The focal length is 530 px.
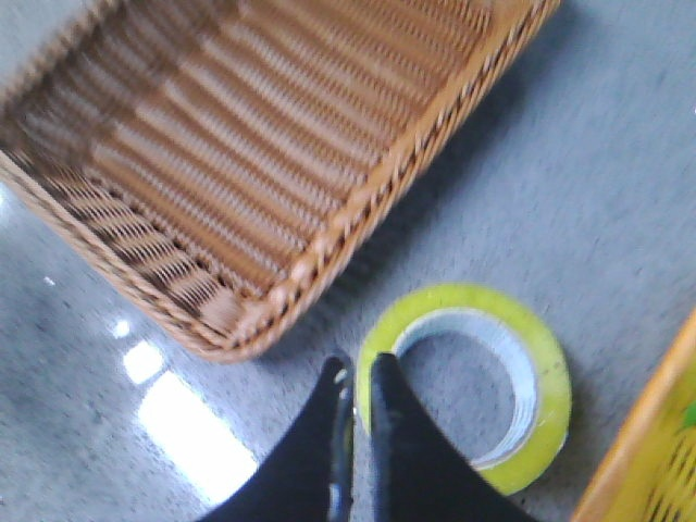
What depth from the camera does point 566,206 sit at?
14.01 inches

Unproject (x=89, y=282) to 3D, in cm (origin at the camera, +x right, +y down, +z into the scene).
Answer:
(-17.5, 2.2, 35.8)

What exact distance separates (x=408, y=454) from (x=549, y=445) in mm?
220

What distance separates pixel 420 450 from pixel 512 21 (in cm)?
31.2

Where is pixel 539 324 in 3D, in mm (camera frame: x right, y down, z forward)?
(100, 40, 285)

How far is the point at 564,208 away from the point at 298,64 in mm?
212

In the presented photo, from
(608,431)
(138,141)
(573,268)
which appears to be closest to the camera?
(608,431)

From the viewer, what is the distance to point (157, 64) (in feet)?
1.266

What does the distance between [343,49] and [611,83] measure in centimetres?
19.4

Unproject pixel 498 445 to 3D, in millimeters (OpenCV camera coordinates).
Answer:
(85, 114, 311)

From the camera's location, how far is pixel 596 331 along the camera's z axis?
0.328 metres

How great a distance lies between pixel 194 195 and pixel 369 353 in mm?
166

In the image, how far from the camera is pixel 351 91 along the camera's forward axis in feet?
1.243

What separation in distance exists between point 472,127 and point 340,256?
16.0 centimetres

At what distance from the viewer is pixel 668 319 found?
326 mm

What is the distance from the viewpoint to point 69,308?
0.353 m

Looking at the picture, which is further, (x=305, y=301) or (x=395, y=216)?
(x=395, y=216)

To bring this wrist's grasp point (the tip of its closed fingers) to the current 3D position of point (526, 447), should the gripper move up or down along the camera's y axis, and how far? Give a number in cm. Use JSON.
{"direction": "down", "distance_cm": 6.6}

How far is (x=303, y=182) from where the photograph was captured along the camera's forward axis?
0.358 meters

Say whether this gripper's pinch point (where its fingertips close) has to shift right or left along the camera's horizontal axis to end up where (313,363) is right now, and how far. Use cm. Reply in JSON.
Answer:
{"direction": "left", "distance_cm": 2.5}

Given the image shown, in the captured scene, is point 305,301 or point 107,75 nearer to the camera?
point 305,301

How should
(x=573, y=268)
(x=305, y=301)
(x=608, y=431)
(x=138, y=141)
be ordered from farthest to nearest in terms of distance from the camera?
(x=138, y=141) > (x=573, y=268) > (x=608, y=431) > (x=305, y=301)

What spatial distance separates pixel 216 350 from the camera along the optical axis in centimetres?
27.1

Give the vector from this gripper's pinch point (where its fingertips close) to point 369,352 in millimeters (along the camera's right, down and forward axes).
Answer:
(8, 23, 167)

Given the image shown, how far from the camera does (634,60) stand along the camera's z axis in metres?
0.388

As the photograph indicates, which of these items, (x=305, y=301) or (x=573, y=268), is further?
(x=573, y=268)

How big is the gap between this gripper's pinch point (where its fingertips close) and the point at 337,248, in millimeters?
171
